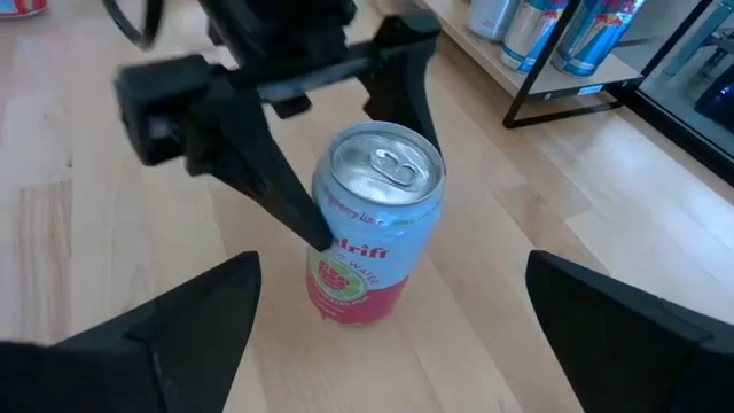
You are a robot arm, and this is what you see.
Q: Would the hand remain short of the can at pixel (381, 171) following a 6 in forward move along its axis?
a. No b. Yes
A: a. No
